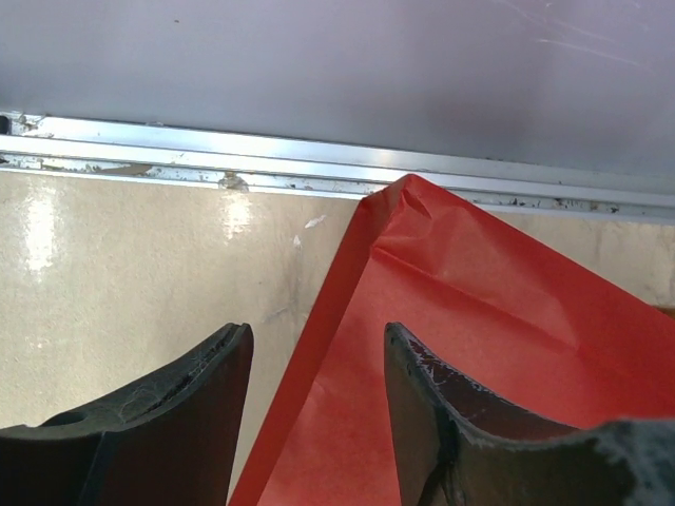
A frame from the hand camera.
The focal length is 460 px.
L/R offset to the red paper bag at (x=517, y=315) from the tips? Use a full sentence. With respect to the gripper tips, the lateral displacement of the red paper bag is 3.7 in to the right.
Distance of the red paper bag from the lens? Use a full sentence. The distance from the camera to the red paper bag is 8.6 in.
